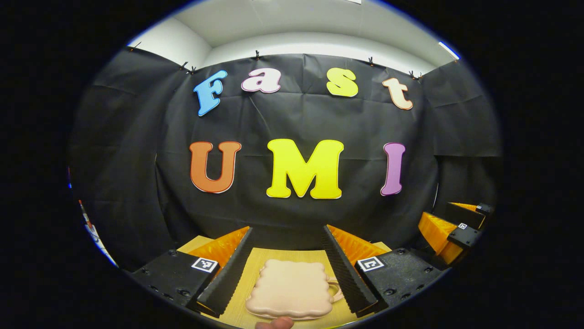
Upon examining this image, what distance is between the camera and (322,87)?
0.636m

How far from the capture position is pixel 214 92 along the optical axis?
62.9 cm

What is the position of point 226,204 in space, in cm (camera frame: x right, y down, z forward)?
(-31.1, 21.0, 61.6)

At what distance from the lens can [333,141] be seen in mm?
622

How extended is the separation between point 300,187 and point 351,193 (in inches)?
9.46

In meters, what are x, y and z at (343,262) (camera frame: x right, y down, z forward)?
(0.033, 0.070, 0.068)

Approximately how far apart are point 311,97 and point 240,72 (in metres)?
0.452

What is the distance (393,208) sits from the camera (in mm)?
614

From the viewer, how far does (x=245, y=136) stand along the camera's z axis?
24.59 inches

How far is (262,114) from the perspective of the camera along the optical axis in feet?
2.056

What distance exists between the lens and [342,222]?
0.615m

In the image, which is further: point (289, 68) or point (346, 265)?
point (289, 68)

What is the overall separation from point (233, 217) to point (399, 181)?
34.13 inches

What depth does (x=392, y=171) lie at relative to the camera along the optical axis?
0.604m

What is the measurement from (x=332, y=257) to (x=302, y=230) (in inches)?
22.99

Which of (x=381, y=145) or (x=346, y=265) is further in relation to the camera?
(x=381, y=145)
